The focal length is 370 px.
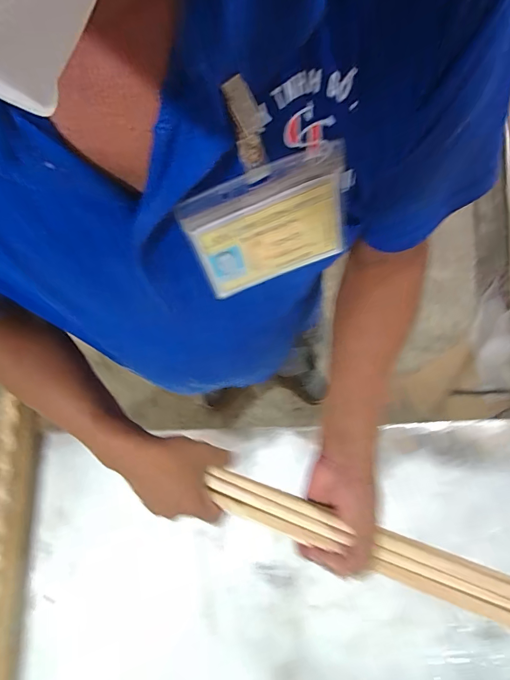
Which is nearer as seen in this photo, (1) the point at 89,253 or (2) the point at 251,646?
(1) the point at 89,253

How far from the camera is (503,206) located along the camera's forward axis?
4.701ft

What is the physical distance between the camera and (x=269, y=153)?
193mm

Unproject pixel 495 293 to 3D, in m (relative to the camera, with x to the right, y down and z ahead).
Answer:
(0.924, -0.180, 1.424)

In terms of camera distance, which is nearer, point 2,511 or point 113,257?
point 113,257

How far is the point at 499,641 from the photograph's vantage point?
54.2 cm

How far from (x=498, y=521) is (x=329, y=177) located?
633mm

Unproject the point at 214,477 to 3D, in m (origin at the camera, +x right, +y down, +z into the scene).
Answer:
(-0.049, 0.166, 0.448)

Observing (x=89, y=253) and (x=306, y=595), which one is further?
(x=306, y=595)

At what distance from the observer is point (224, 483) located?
1.459 feet

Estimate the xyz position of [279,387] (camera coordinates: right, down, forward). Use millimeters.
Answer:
(96, 191, 1485)

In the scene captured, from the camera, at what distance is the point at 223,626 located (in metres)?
0.58

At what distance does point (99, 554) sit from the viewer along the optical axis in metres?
0.62

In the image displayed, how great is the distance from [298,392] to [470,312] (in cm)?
76.7

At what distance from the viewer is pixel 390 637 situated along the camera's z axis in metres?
0.57

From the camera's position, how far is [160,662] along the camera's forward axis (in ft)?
1.88

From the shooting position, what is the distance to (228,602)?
0.59 meters

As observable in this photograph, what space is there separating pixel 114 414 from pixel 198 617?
0.41 metres

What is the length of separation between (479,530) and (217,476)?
0.43m

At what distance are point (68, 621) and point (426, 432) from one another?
663mm

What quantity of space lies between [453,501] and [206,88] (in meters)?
0.67
